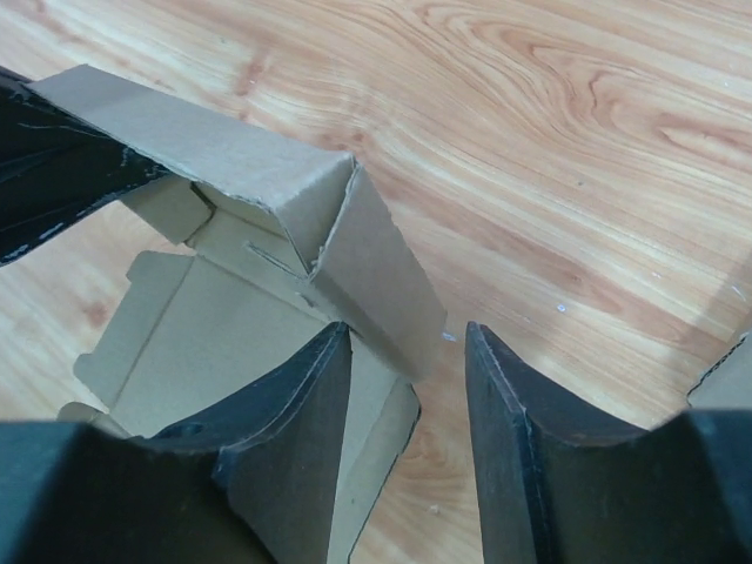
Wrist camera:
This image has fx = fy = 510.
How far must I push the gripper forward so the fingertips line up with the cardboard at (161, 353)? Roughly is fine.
3 cm
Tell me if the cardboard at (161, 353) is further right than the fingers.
nope
